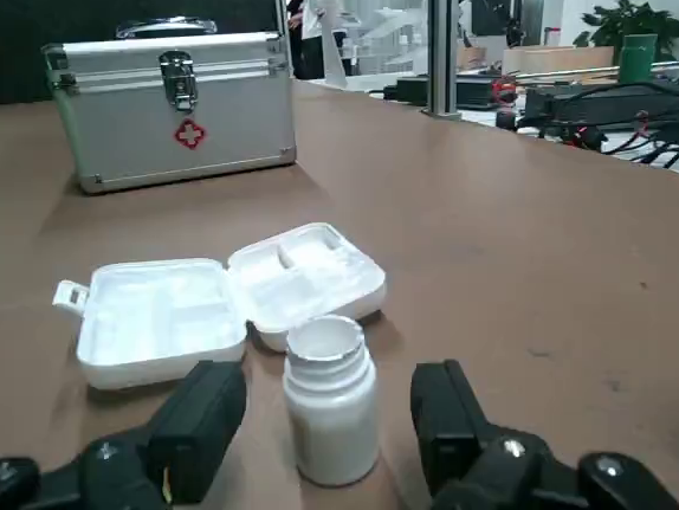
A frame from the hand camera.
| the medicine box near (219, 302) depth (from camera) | 25.9cm |
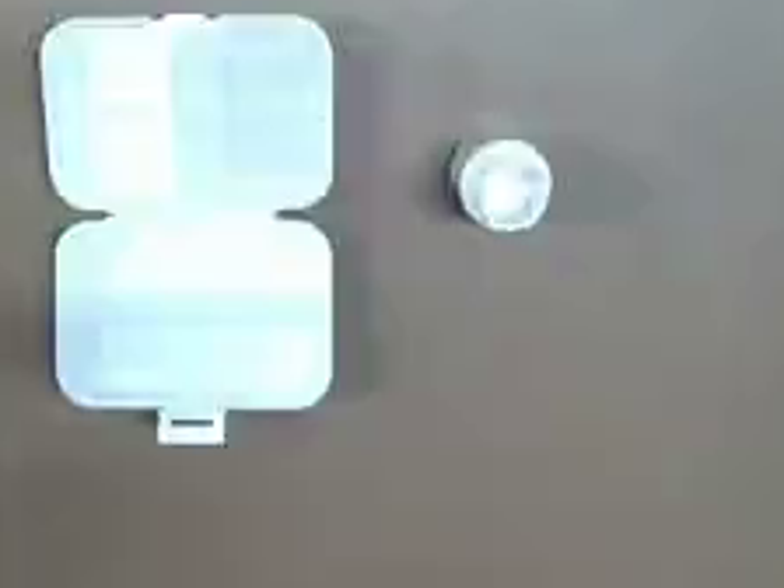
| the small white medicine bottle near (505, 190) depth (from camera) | 48.4cm |
